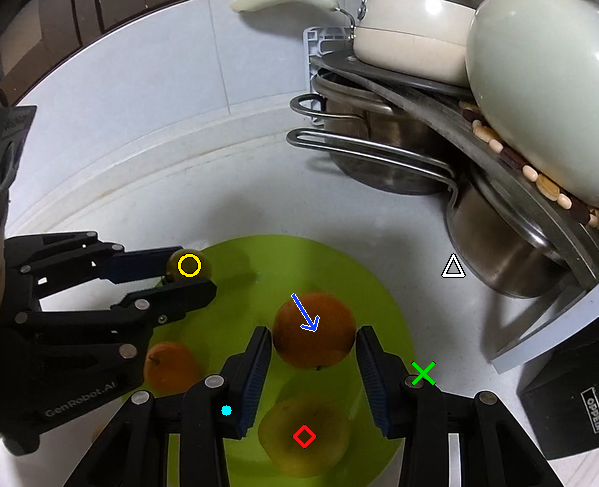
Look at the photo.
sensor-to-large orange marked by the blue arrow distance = 10.1 cm
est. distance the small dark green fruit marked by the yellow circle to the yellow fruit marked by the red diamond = 10.9 cm
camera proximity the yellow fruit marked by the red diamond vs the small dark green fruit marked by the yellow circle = The yellow fruit
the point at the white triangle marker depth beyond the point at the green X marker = 5.6 cm
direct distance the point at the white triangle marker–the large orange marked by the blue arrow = 17.8 cm
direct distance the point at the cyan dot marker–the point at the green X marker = 15.1 cm
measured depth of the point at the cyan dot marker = 6.6 cm
